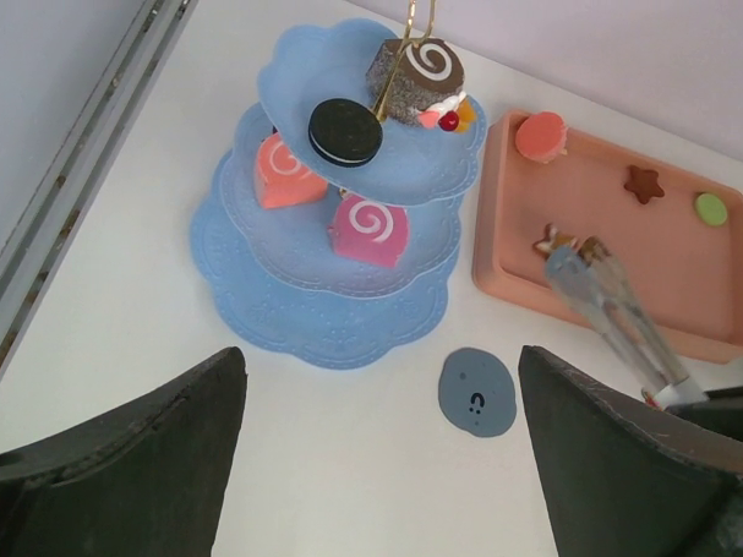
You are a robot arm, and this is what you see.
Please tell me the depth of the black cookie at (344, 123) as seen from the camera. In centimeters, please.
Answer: About 32.5 centimeters from the camera.
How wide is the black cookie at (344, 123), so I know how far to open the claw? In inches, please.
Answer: Around 1.8 inches, I'd say.
